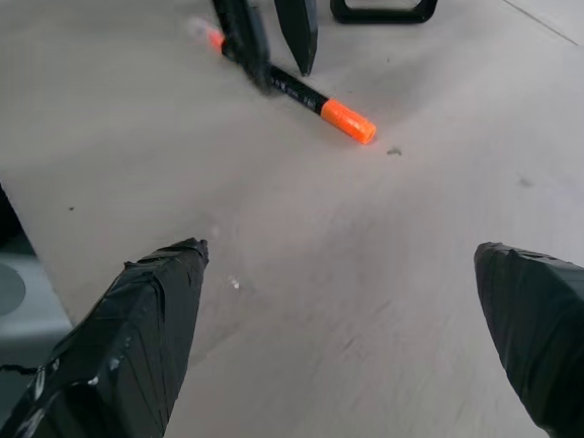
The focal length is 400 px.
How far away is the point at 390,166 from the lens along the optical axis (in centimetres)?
19.8

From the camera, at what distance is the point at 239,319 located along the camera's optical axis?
0.492 feet

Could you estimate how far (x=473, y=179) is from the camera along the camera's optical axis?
19.7cm

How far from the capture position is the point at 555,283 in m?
0.07

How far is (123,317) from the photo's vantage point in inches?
2.47

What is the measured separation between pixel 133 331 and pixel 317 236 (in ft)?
0.39

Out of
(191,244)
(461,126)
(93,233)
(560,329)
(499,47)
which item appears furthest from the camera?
(499,47)

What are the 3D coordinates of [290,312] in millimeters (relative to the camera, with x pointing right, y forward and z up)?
(0, 153, -36)

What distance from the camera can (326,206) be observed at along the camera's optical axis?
0.597 feet

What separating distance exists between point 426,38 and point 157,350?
0.26m

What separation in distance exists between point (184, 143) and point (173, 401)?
0.14 metres

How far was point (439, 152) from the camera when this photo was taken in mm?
206

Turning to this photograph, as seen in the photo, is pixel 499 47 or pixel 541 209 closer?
pixel 541 209

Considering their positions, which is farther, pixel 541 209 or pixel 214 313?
pixel 541 209

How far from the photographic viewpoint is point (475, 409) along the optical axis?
0.450 feet

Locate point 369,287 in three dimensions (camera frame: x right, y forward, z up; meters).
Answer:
(0.032, 0.161, -0.028)

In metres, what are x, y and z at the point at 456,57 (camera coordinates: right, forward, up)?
(0.106, 0.252, 0.104)

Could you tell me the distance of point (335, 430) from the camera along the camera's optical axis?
131 millimetres

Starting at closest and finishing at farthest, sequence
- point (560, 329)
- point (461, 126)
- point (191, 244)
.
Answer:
point (560, 329)
point (191, 244)
point (461, 126)

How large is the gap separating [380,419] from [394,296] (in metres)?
0.05

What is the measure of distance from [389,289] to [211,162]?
10.1 centimetres

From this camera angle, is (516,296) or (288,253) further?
(288,253)

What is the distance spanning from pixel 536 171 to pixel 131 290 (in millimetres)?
209
